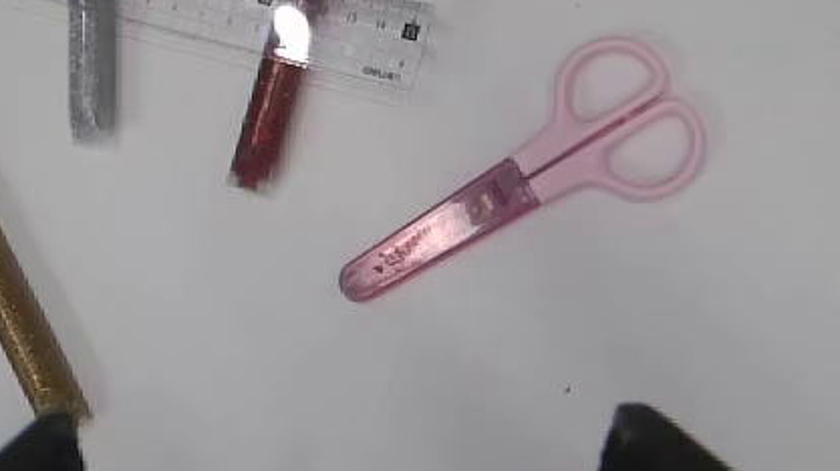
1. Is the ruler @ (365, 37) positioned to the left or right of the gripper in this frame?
right
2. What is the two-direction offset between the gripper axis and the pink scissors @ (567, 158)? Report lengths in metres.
right: 0.077, down: 0.036
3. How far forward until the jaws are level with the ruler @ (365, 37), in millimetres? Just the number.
215
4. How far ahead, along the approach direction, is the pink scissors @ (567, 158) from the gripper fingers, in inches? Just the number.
7.6
